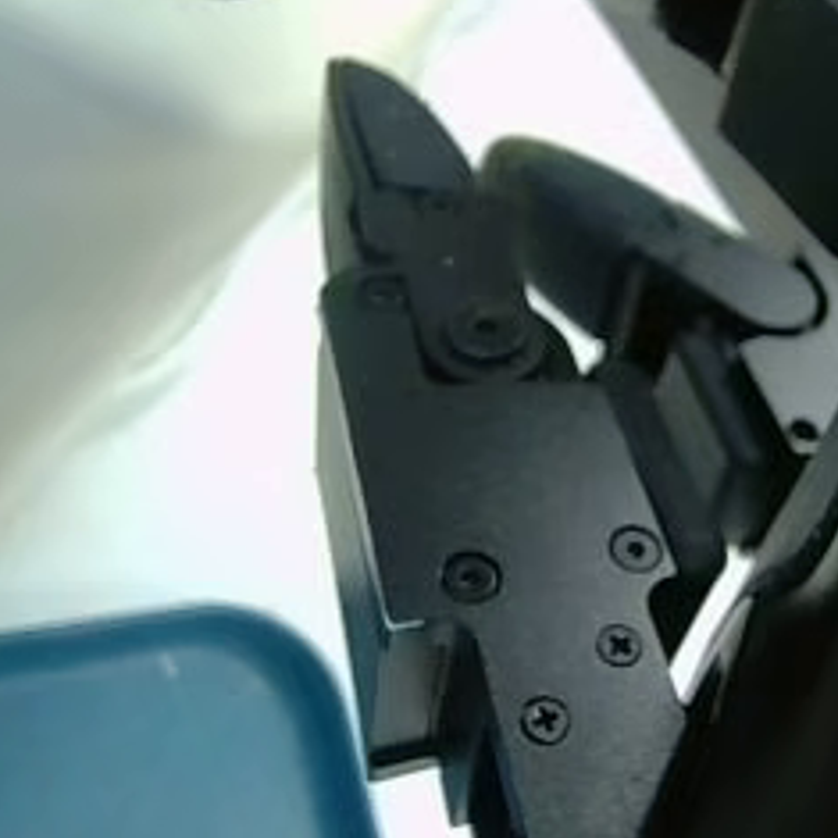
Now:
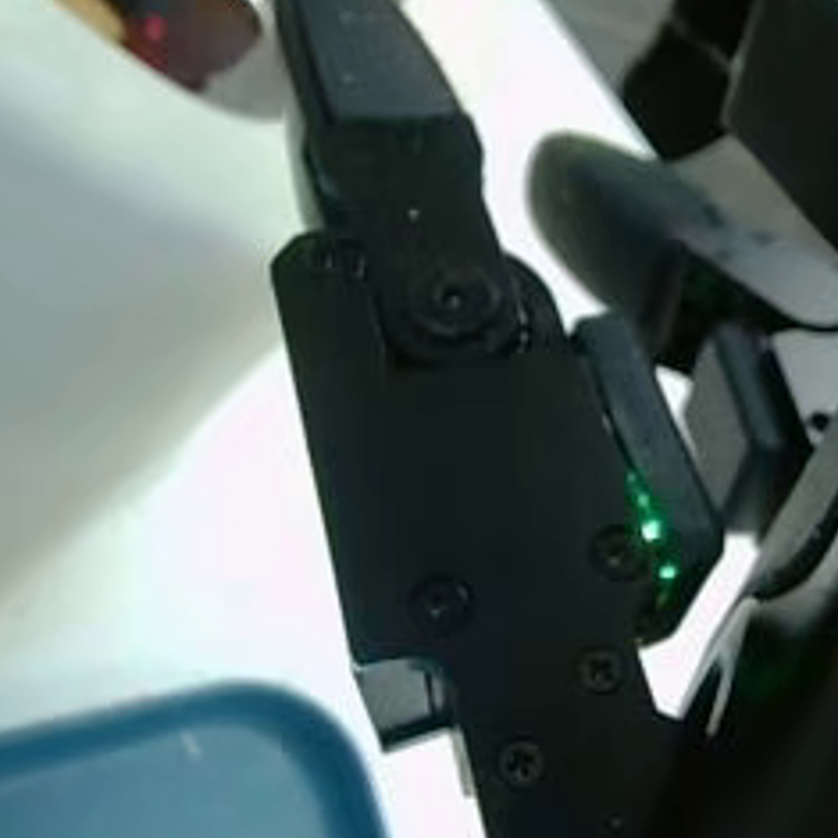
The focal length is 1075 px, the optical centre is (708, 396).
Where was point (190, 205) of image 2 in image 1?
[134, 76]
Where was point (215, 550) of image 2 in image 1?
[207, 480]
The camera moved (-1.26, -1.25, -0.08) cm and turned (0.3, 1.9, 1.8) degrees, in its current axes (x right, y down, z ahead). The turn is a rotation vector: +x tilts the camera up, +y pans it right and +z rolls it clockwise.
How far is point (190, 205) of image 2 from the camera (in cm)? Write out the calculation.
In image 1: (134, 76)
Lens distortion: small
Without the rotation = (134, 76) rotated by (-0.3, -1.9, -1.8) degrees = (78, 95)
Parallax in x = 78 − 190 = -112 px
Pixels from centre = 78 − 708 = -630 px
Depth = (focal length × move right − pixels from centre × move ahead) / parallax = (1075 × (-1.26) − (-630) × (-0.08)) / (-112) = (-1354.5 − 50.4) / (-112) = -1404.9 / (-112) = 12.5 cm
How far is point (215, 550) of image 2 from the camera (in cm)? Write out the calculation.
In image 1: (207, 480)
Lens distortion: small
Without the rotation = (207, 480) rotated by (-0.3, -1.9, -1.8) degrees = (166, 504)
Parallax in x = 166 − 215 = -49 px
Pixels from centre = 166 − 708 = -542 px
Depth = (focal length × move right − pixels from centre × move ahead) / parallax = (1075 × (-1.26) − (-542) × (-0.08)) / (-49) = (-1354.5 − 43.36) / (-49) = -1397.86 / (-49) = 28.5 cm
